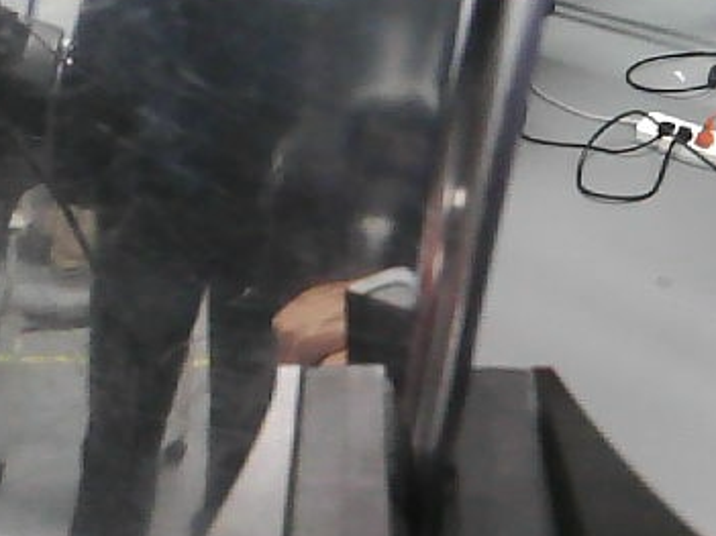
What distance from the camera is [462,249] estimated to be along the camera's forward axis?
0.121m

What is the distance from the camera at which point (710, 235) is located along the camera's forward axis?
5.786 feet

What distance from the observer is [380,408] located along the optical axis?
11.0 centimetres

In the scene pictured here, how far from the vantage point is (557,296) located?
1.678 meters

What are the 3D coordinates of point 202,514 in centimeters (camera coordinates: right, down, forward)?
(-3.3, 5.3, 22.7)

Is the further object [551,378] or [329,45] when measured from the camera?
[329,45]

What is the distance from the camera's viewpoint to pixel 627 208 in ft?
6.031

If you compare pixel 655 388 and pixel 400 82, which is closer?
pixel 400 82

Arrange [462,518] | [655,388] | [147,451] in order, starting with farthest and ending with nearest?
[655,388], [147,451], [462,518]

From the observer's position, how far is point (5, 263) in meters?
0.222

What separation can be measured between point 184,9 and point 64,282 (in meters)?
0.066

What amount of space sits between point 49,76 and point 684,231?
1698 millimetres

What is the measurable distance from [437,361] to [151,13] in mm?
107

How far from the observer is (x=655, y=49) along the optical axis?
227.9 centimetres

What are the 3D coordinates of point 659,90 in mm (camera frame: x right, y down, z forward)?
(651, -382, 2136)

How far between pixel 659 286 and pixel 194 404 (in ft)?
5.051

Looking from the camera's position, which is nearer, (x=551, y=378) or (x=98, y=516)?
(x=551, y=378)

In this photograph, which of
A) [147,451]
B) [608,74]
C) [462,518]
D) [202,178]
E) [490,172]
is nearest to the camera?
[462,518]

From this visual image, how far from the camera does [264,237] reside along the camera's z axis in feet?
0.611

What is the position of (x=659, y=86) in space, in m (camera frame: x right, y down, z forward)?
(0.656, -0.394, 2.151)

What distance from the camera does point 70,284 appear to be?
213mm

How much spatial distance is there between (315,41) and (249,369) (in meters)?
0.090
